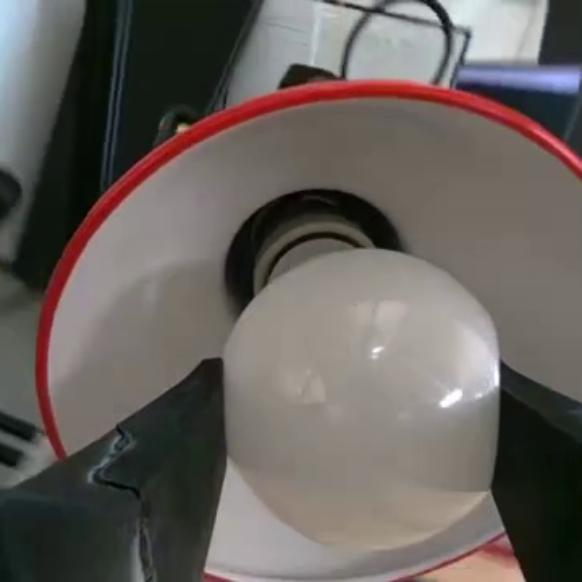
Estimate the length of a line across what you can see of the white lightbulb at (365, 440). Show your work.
Physical size ≈ 5.7 cm
Edge pixels: (355, 250), (371, 550)
Apparent size = √((371 − 355)² + (550 − 250)²) = 300 px
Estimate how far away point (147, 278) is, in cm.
13.0
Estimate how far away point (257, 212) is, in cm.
13.7
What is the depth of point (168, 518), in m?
0.069
